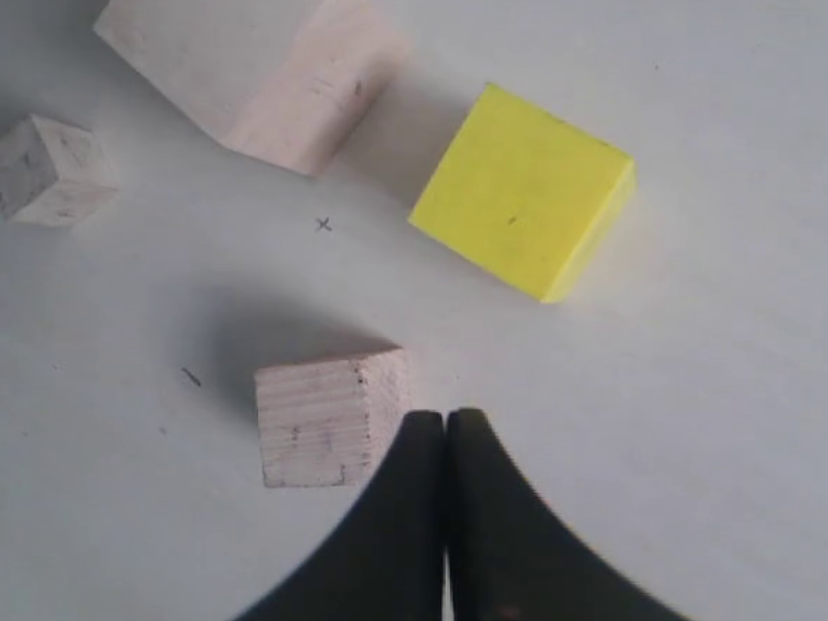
Aligning the claw with the large cube at column 274, row 52 in the gripper's frame takes 60 mm left and 58 mm up.
Aligning the claw with the yellow cube at column 525, row 194 in the gripper's frame takes 32 mm right and 12 mm up.
The axial distance from the jaws to the small cube at column 330, row 415 is 142 mm.
Measured against the claw, the small cube at column 330, row 415 lies left.
